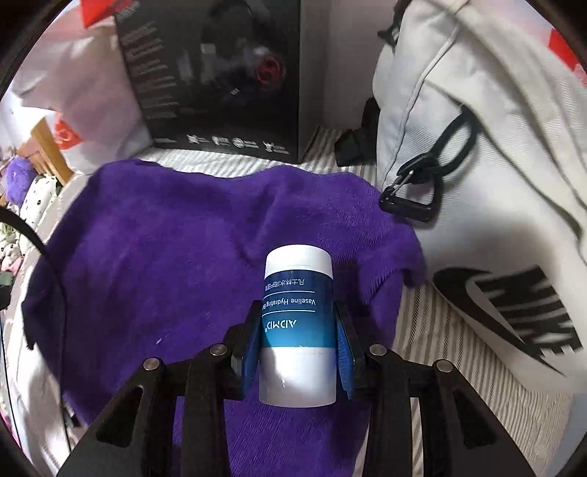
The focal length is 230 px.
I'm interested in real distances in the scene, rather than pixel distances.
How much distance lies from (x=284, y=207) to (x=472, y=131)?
119 mm

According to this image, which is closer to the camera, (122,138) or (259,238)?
(259,238)

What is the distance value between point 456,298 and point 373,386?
9.7 centimetres

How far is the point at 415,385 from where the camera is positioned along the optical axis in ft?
0.21

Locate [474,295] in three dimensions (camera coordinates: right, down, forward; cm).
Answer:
(10.6, 2.7, 10.4)

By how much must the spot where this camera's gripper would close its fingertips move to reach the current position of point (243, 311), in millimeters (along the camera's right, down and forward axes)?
(-37, 4, 10)

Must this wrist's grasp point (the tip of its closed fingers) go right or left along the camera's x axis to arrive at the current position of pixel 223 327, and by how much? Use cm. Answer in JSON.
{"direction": "left", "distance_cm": 4.9}

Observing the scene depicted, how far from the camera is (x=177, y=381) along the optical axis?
6.5 cm

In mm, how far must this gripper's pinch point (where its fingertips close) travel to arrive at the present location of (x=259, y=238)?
58

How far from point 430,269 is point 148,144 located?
0.36m

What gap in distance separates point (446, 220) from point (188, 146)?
274mm

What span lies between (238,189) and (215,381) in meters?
0.12

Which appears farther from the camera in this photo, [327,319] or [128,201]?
[128,201]

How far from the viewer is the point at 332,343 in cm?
9.4

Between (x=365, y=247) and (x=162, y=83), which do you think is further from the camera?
(x=162, y=83)

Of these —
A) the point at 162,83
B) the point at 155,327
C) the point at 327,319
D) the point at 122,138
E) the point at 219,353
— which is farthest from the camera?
the point at 122,138

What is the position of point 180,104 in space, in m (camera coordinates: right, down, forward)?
(-0.125, -0.154, 0.179)

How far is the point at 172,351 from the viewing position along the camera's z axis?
12.4 centimetres

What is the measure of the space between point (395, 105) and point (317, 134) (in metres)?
0.17

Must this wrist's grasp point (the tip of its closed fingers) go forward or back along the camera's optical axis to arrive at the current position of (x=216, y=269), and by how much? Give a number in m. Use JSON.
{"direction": "forward", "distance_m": 0.025}

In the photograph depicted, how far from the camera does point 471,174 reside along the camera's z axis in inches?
3.00

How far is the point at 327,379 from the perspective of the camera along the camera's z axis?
0.282ft

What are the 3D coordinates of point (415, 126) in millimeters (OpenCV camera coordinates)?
(58, -61, 89)

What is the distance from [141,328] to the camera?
0.427 ft

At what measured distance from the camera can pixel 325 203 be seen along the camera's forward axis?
0.468 feet

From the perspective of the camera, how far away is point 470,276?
10.1cm

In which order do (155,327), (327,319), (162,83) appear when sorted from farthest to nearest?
(162,83) > (155,327) > (327,319)
